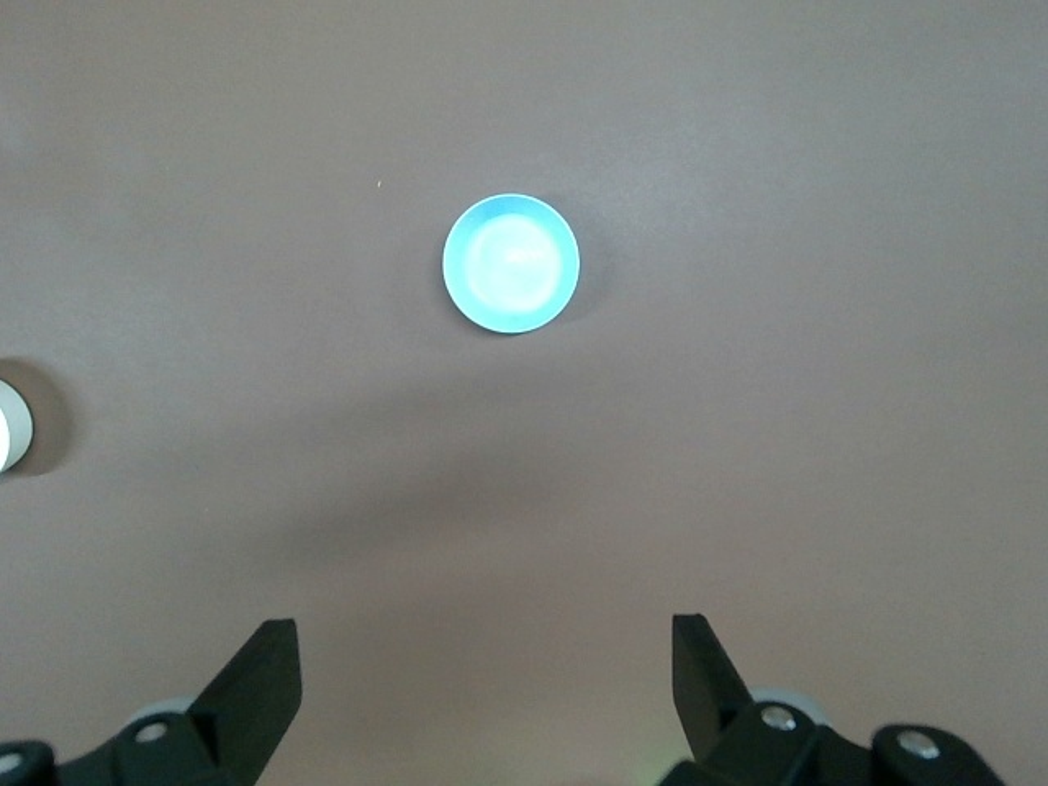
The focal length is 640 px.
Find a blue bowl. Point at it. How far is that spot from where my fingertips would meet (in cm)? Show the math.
Where the fingertips would meet: at (486, 626), depth ≈ 16.4 cm
Blue bowl: at (511, 264), depth ≈ 59.4 cm
Forward = object depth − fingertip depth = 59.4 − 16.4 = 43.0 cm
Right of the fingertips ≈ -0.5 cm
Down from the fingertips ≈ -18.2 cm
Straight-line distance = √(forward² + right² + down²) = √(43.0² + (-0.5)² + (-18.2)²) = 46.7 cm
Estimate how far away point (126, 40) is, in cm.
57.8
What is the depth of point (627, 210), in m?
0.592
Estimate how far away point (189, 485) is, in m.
0.645
